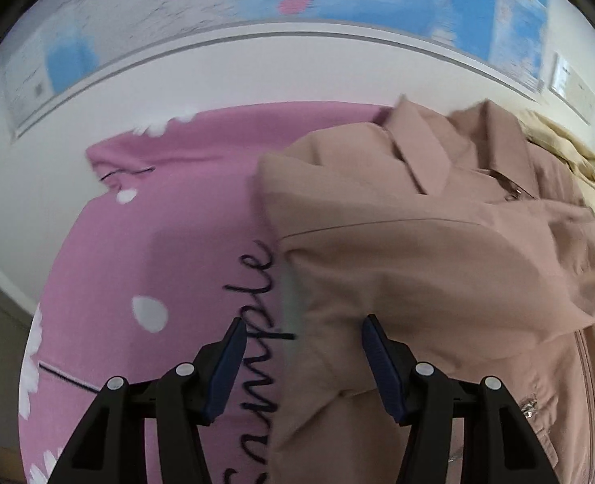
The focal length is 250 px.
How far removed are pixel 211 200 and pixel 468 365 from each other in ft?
0.804

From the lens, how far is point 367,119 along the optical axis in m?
0.285

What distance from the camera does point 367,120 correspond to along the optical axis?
285 millimetres

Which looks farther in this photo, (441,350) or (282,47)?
(282,47)

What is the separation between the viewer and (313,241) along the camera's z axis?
138 millimetres

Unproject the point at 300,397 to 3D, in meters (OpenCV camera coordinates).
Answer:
(0.001, 0.075, 0.103)

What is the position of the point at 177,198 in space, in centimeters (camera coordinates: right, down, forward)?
(-12.2, -4.6, 23.0)

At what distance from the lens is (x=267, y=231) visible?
0.197 meters

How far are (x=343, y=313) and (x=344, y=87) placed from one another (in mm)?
276

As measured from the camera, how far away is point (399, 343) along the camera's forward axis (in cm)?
8.6

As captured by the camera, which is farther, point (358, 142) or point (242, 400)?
point (358, 142)

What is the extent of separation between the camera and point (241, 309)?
15.3cm

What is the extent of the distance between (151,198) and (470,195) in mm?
342

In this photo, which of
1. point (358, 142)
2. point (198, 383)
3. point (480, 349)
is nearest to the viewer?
point (198, 383)

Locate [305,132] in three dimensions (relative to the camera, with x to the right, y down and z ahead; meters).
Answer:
(0.010, -0.139, 0.293)

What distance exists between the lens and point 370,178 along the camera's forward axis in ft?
0.660

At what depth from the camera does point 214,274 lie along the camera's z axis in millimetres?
170

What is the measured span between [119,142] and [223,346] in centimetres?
34.3

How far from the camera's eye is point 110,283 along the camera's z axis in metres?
0.161

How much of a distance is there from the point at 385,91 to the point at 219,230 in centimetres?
26.8

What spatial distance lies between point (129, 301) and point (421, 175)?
27.5cm

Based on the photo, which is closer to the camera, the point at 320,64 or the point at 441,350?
the point at 441,350

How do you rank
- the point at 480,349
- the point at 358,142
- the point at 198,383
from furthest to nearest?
the point at 358,142
the point at 480,349
the point at 198,383
